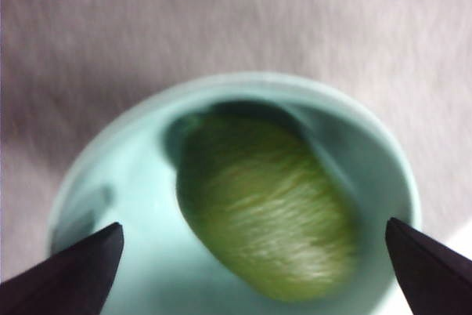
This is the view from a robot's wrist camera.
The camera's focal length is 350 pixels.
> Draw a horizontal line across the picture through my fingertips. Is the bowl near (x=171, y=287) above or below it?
Below.
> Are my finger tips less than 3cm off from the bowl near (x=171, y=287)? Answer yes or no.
No.
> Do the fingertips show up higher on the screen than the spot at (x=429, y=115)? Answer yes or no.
No.
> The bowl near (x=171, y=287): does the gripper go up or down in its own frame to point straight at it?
Down.
